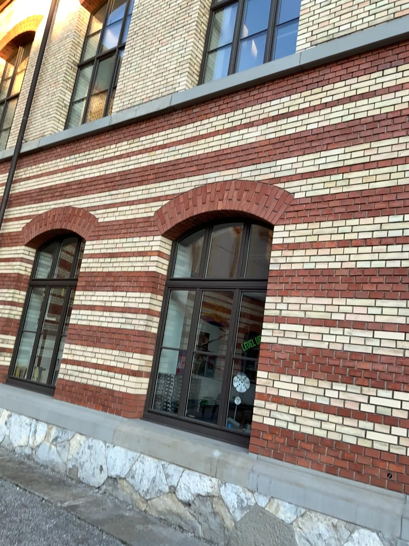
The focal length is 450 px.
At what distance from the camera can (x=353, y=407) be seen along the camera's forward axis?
393 centimetres

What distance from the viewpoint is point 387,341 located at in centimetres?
387

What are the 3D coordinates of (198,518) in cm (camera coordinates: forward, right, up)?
(442, -6, -245)

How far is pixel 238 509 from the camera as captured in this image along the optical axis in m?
4.20

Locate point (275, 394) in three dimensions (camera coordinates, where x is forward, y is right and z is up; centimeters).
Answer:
(441, 69, -124)

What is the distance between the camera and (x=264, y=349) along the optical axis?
15.1ft

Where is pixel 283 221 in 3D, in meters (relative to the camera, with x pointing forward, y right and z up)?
(4.84, 0.85, 0.48)

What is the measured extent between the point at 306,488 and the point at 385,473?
0.68m

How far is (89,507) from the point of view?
459 cm

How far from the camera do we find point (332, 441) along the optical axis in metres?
3.95

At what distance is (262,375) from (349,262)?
140cm

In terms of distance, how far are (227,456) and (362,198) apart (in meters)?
2.83

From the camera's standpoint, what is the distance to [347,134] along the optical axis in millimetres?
4652

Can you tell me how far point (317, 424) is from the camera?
4.08 m

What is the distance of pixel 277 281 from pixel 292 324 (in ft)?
1.59

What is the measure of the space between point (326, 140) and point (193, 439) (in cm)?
345

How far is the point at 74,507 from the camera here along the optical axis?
456 centimetres
